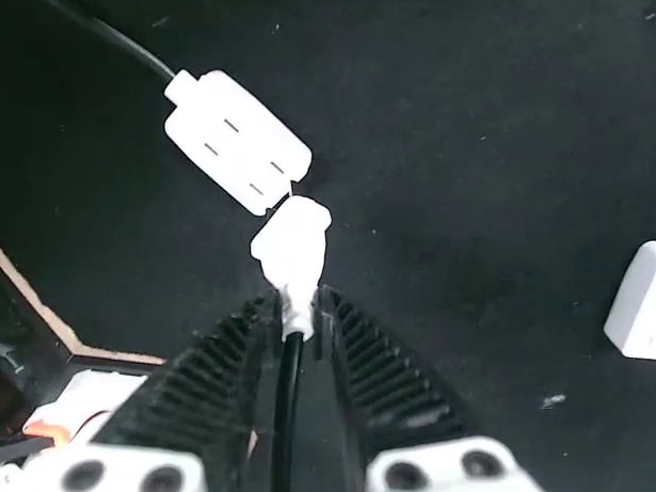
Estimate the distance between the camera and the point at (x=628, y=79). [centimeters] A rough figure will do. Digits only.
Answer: 17
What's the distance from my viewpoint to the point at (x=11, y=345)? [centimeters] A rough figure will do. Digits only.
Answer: 24
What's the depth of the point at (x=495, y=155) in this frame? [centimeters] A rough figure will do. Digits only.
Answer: 19
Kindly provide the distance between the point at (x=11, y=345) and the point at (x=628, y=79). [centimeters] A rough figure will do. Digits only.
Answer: 29
